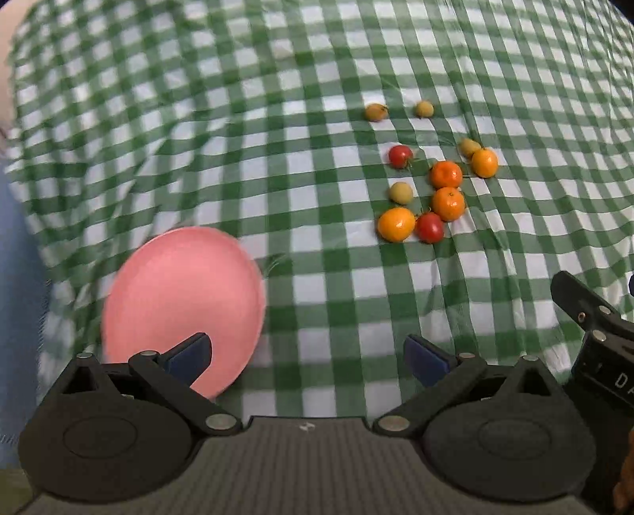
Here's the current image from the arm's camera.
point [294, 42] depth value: 36.9 centimetres
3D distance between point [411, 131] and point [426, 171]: 7.4 centimetres
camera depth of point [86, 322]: 29.9 centimetres
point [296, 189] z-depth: 35.1 centimetres
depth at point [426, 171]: 34.0 centimetres
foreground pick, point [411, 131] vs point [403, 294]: Point [403, 294]
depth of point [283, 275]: 30.8 centimetres
